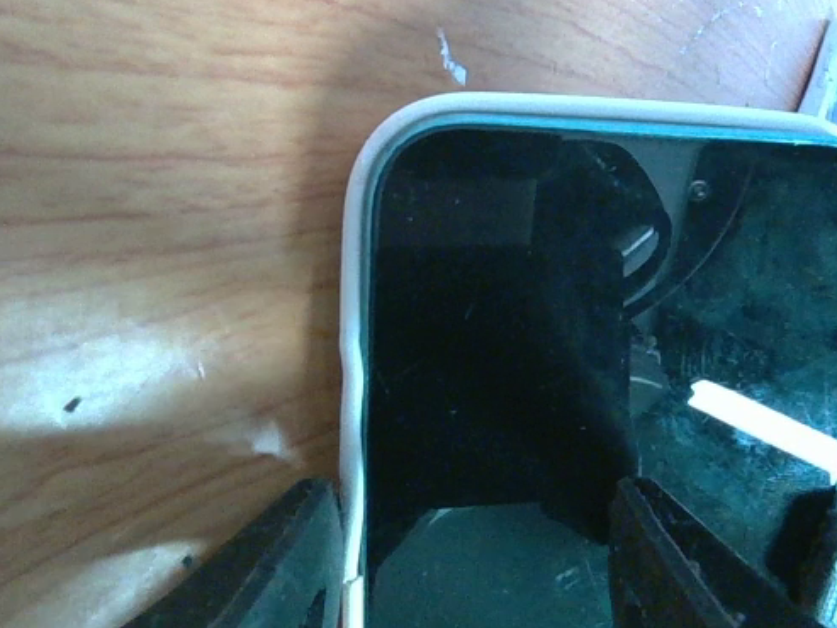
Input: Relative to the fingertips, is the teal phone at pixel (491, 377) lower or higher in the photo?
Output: Higher.
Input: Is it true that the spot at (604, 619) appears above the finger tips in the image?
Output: No.
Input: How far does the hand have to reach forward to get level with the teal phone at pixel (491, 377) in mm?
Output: Approx. 5 millimeters.
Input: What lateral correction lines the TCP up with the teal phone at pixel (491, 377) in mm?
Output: Right by 2 millimeters.
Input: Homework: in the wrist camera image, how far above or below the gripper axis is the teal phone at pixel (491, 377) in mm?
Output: Up by 21 millimeters.
